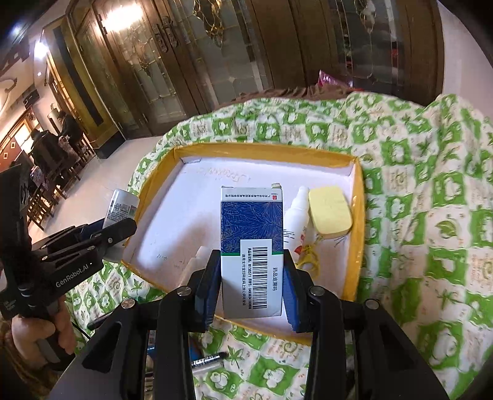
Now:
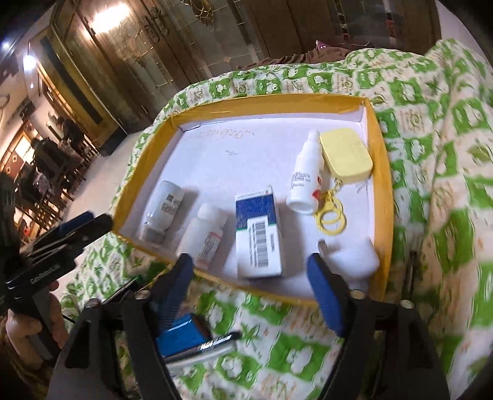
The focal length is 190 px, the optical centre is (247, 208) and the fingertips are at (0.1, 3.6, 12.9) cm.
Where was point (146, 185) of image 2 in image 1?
[147, 213]
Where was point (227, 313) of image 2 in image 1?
[217, 336]
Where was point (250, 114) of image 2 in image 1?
[248, 158]
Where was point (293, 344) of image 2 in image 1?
[269, 365]
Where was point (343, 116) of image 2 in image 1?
[333, 169]
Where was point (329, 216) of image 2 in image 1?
[308, 266]
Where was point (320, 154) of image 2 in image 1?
[306, 211]
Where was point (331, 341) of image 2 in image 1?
[300, 365]
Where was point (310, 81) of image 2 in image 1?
[307, 130]
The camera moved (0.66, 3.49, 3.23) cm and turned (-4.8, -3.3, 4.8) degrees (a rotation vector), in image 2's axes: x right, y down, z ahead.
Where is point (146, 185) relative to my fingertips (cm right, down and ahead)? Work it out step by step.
Same point in image 1: (147, 213)
Lens distortion: too large to triangulate
Depth by eye ≈ 26.7 cm
Right of the camera ≈ -16.0 cm
Down from the camera ≈ -3.6 cm
Offset = (right, down, depth) − fingertips = (-16.0, -3.6, 26.7) − (0.1, 3.6, 12.9) = (-16.1, -7.2, 13.8) cm
Would closing now pinch that exact spot? no
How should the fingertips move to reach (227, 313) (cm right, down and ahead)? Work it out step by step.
Same point in image 1: (217, 336)
Lens distortion: too large to triangulate
Depth by eye ≈ 15.7 cm
Right of the camera ≈ -1.8 cm
Down from the camera ≈ 9.8 cm
Offset = (right, down, depth) − fingertips = (-1.8, 9.8, 15.7) − (0.1, 3.6, 12.9) = (-1.9, 6.2, 2.8) cm
Would closing now pinch that exact spot? no
